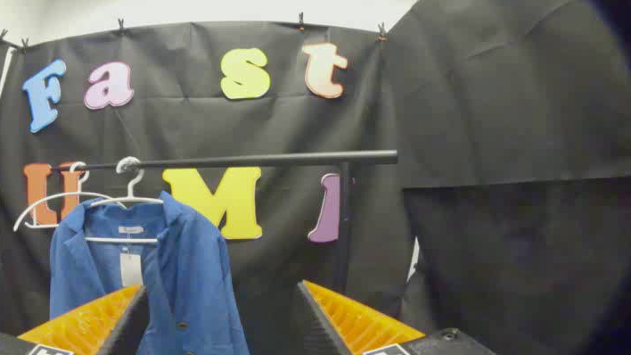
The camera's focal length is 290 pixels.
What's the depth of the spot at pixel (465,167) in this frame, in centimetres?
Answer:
81.1
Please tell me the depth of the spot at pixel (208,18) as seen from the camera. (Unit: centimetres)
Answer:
112.5
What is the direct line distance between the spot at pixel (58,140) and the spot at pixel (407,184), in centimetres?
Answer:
137.6
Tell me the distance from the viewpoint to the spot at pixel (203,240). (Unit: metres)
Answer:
0.506
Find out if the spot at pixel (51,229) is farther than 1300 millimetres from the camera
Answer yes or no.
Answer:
no
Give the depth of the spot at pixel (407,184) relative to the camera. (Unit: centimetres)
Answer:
105.6
